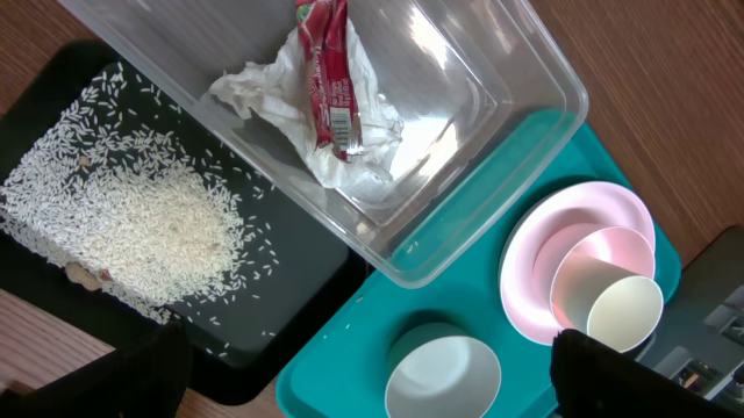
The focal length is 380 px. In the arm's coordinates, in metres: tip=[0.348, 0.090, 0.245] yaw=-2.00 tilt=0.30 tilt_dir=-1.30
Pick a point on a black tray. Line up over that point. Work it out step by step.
Black tray: at (230, 377)
Spot straight below the gripper: (310, 183)
Error right in the picture ~ -0.080 m
Error up in the picture ~ -0.192 m
Picture right, in the arm's axes = (cos(yaw), sin(yaw)) = (cos(-2.00), sin(-2.00)) = (-0.416, -0.909)
Picture up, in the arm's axes = (-sin(yaw), cos(yaw)) = (0.909, -0.416)
Move = error right * picture right + error up * picture up = -0.080 * (-0.416, -0.909) + (-0.192) * (0.909, -0.416) = (-0.141, 0.153) m
Target = tip + move = (0.348, 0.090) + (-0.141, 0.153) = (0.207, 0.243) m
Distance to move = sqrt((-0.141)**2 + 0.153**2) = 0.208 m
Lined up before moving (within 0.02 m)? 0.208 >= 0.02, so no
